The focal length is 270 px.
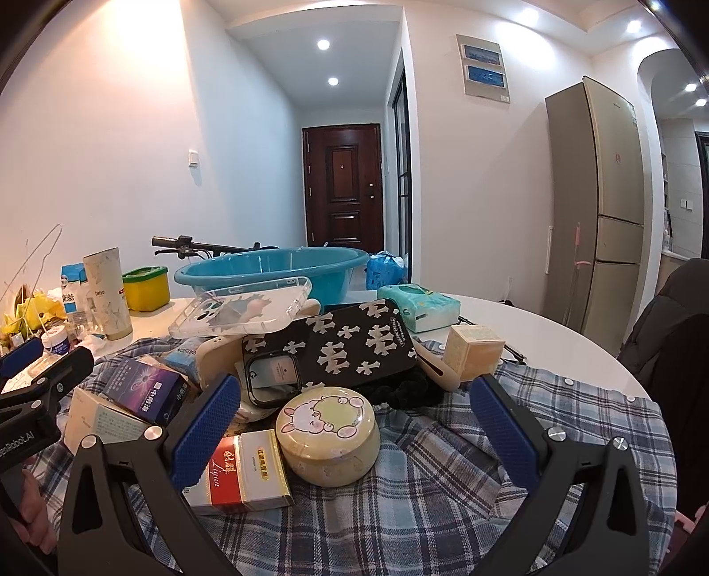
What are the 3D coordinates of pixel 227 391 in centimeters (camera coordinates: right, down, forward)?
(-4.6, 3.5, 8.9)

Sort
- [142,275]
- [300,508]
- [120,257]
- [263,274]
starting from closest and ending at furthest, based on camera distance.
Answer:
[300,508], [263,274], [142,275], [120,257]

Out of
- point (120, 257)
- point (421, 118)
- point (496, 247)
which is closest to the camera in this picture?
point (120, 257)

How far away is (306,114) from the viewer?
3.424m

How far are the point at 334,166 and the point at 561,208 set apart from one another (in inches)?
127.53

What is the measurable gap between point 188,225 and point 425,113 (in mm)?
1433

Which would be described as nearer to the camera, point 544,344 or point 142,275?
point 544,344

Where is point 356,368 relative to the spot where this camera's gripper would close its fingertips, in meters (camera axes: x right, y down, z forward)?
(0.002, 0.022, 0.084)

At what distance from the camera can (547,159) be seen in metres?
1.257

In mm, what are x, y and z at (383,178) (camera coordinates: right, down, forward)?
(440, -1698, 3659)

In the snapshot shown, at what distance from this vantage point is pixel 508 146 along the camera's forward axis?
126.8 cm

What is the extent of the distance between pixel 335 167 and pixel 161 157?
3171mm

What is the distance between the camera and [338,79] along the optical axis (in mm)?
2391

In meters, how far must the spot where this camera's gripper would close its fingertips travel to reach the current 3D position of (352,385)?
0.084

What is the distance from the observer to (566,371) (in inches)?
10.04

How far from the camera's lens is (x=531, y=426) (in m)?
0.061

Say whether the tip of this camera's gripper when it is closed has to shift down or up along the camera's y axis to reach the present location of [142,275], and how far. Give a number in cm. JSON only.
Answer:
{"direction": "up", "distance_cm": 8.3}

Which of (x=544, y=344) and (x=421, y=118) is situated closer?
(x=544, y=344)

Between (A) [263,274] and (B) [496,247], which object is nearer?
(A) [263,274]

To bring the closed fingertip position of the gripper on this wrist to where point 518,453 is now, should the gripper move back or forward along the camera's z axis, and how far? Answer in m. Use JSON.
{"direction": "back", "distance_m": 0.070}

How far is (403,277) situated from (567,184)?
184.8 cm

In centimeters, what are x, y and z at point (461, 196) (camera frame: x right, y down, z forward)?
(61.9, -57.1, 140.3)

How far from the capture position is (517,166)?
1303 mm

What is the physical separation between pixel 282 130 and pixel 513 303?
2.911 meters

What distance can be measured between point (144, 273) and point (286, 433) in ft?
1.789

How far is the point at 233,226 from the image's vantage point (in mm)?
1714

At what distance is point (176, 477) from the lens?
49mm
